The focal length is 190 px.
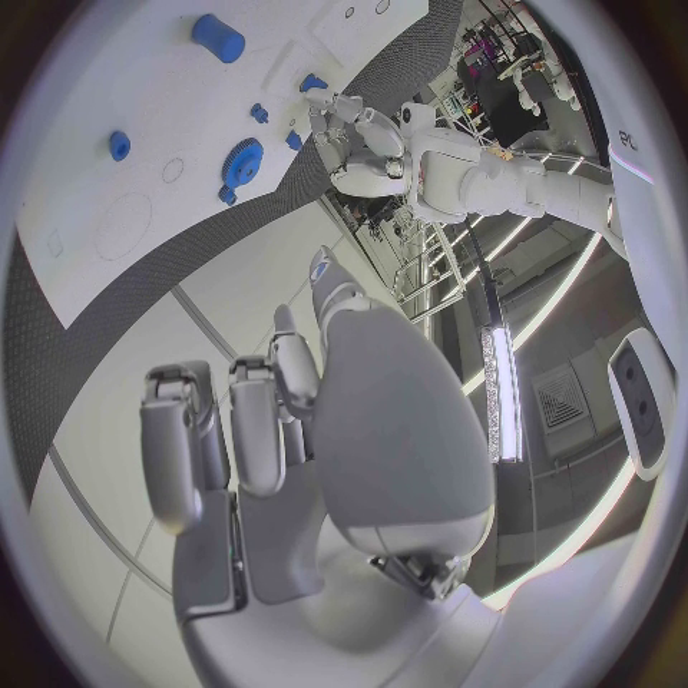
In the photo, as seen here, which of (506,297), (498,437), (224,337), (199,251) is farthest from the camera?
(506,297)

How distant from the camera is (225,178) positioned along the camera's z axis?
19.2 centimetres

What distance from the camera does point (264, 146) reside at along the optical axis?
0.221 metres

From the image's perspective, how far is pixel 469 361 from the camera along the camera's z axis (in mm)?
2423

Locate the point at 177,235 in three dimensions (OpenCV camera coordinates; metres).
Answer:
(-0.240, -0.129, 0.214)

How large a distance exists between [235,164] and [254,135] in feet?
0.133

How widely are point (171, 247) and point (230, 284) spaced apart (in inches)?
22.64

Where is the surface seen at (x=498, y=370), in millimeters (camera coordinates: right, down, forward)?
(546, 73, 526)

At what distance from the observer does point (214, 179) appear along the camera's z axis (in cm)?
19.0

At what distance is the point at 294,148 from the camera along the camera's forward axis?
25.0cm

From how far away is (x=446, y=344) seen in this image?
2781mm

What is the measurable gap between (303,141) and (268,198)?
0.490 ft

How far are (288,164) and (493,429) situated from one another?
80.4 centimetres

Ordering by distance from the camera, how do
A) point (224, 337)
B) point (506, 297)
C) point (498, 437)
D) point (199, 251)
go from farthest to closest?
point (506, 297) > point (224, 337) > point (498, 437) > point (199, 251)

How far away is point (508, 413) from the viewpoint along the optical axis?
0.462 m

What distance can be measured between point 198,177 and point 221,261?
668mm

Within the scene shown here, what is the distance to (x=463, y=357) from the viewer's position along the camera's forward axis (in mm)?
2526

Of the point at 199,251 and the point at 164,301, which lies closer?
the point at 199,251

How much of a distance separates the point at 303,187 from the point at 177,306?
0.567m

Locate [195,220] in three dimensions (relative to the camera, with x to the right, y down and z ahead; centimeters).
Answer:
(-21.2, -14.9, 22.2)

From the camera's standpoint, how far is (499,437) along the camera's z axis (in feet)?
1.501

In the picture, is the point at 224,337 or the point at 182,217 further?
the point at 224,337
